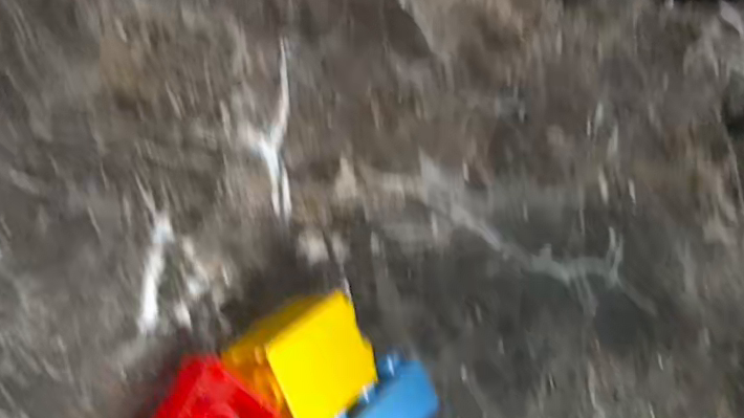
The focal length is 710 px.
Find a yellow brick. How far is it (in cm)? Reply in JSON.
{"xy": [304, 360], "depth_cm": 23.9}
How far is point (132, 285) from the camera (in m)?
0.24
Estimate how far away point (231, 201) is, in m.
0.27
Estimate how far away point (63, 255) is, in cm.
23.3
